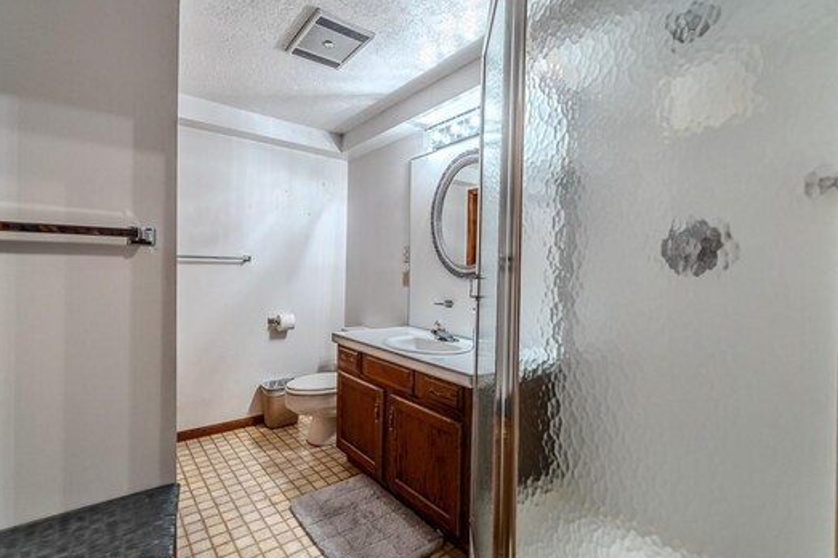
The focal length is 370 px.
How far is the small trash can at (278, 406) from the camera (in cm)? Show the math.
Opposite edges: (273, 379), (281, 427)
Actual span ≈ 37.4 cm
Span in the image = sqrt((281 - 273)^2 + (427 - 379)^2) = 49 px
Depth = focal length * actual span / span in the image = 370 * 37.4 / 49 = 282.4 cm
